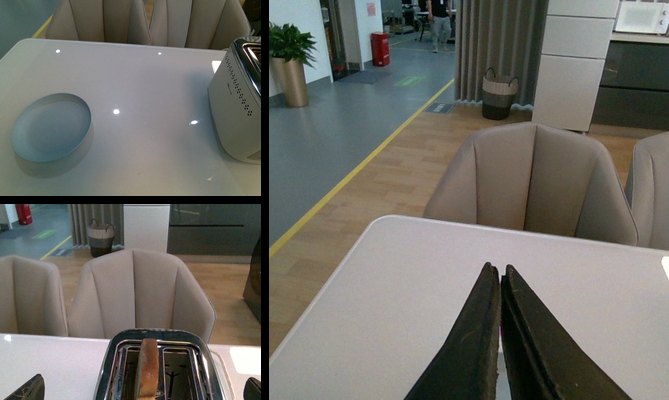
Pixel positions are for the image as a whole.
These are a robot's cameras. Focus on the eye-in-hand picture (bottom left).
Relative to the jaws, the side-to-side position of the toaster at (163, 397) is 3.9 centimetres to the right.
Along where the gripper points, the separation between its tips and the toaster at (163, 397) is 13.1 centimetres.
